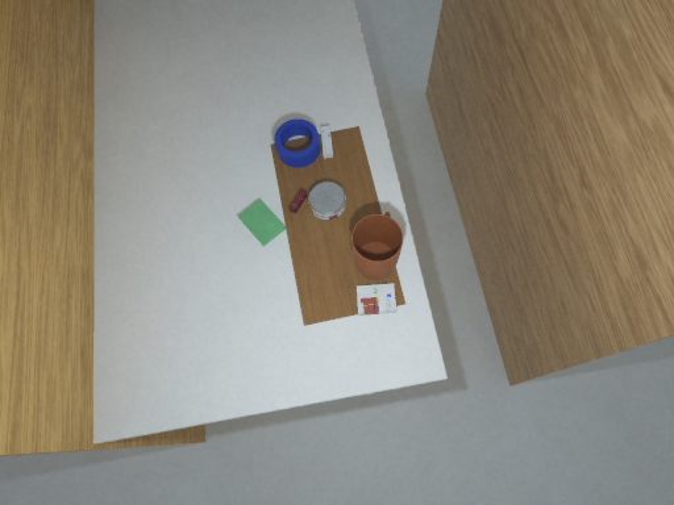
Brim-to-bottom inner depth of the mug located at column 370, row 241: 0.13 m
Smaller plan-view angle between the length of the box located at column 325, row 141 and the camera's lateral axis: 84 deg
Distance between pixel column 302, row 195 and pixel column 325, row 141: 0.15 m
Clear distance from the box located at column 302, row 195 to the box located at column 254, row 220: 0.03 m
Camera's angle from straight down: 20 deg
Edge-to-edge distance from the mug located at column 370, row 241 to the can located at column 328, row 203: 0.09 m
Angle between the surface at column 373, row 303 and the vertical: 90 deg
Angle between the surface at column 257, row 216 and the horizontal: 0 deg
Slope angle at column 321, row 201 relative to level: 0 deg
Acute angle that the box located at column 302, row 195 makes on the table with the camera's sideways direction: 61 deg
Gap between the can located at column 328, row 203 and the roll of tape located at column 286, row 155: 0.07 m
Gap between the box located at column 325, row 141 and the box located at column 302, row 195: 0.10 m
